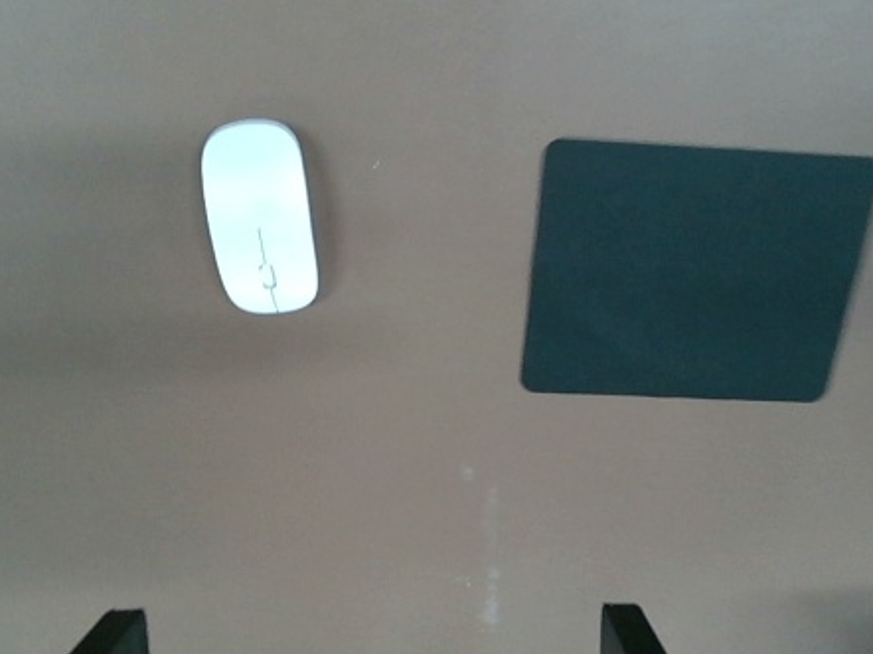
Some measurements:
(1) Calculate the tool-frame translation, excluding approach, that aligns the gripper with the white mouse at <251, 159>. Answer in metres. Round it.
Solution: It's 0.09m to the left and 0.13m up in the gripper's frame.
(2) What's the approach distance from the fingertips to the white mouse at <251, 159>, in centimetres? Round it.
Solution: It's 28cm.
